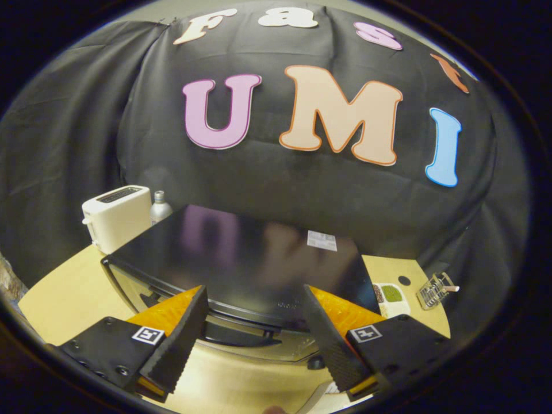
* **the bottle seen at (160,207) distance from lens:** 40.7 centimetres
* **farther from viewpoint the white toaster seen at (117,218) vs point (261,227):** the white toaster seen at (117,218)
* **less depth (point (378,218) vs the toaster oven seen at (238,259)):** the toaster oven seen at (238,259)
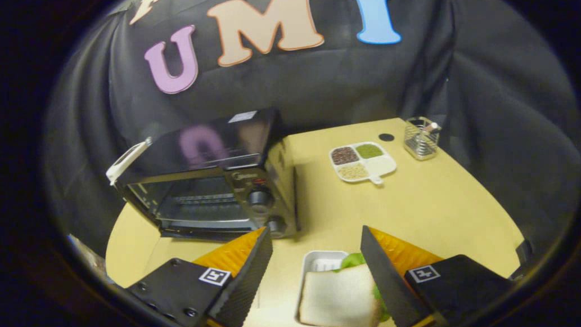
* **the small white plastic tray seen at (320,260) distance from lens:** 26.2 centimetres
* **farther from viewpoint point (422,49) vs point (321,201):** point (422,49)
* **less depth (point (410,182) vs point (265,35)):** point (410,182)
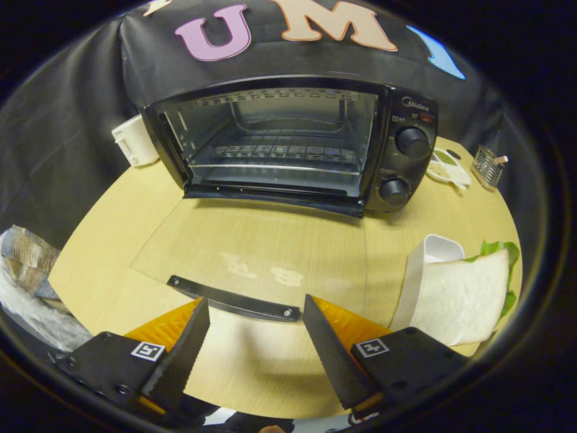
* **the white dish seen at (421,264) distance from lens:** 17.6 centimetres
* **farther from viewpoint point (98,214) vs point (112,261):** point (98,214)
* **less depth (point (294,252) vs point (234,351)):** point (234,351)
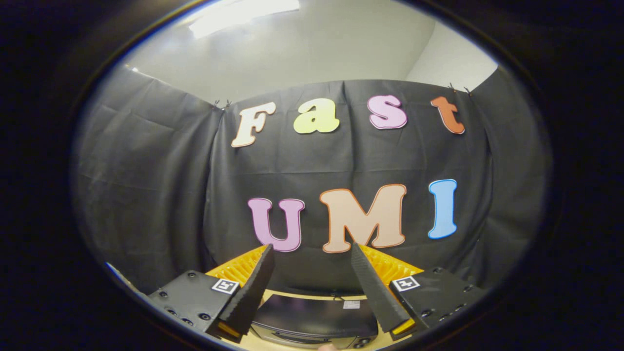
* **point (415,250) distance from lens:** 57.1 centimetres
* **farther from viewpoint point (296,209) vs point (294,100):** point (294,100)
